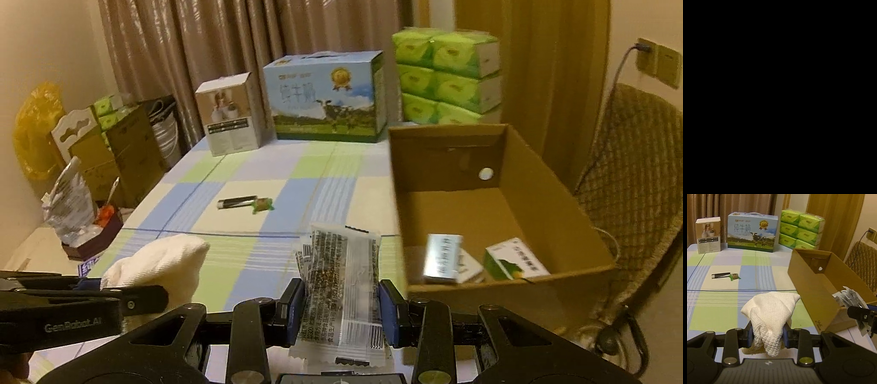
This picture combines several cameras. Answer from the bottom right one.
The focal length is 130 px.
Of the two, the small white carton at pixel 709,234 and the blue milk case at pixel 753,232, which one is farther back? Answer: blue milk case
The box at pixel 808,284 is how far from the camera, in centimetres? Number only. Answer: 42.9
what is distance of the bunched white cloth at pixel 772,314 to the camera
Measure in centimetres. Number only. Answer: 13.9
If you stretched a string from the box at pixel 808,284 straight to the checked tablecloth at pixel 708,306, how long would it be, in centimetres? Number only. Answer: 34.3
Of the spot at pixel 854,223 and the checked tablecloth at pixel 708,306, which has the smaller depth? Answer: checked tablecloth at pixel 708,306
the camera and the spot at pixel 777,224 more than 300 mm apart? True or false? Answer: true
